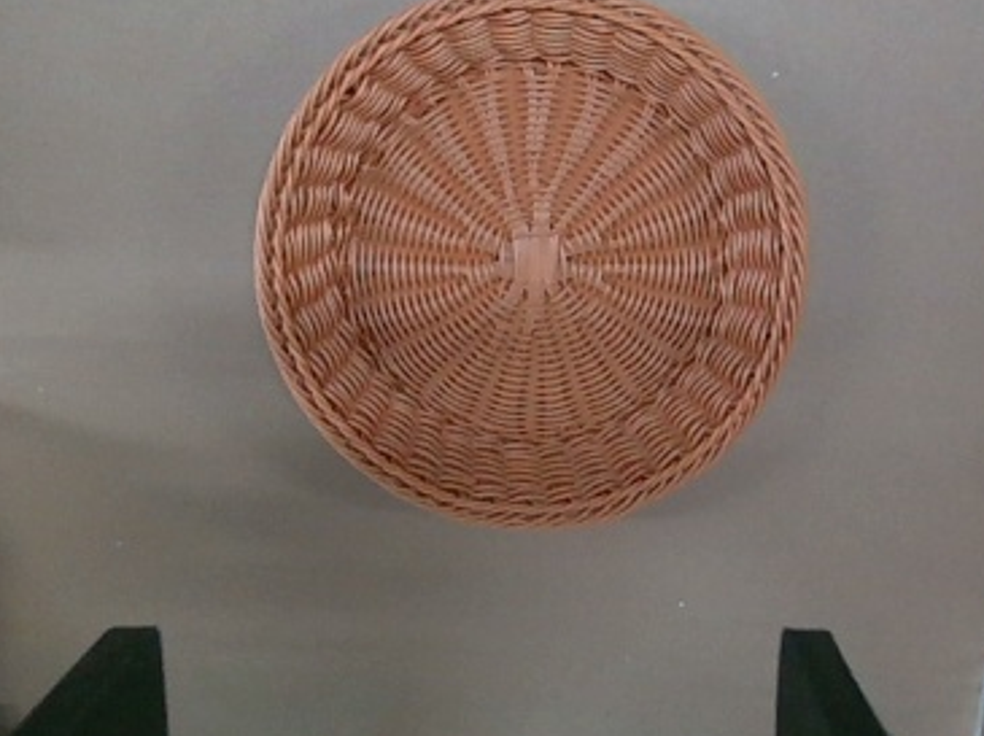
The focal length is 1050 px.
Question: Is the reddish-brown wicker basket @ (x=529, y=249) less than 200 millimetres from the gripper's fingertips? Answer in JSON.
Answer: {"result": false}

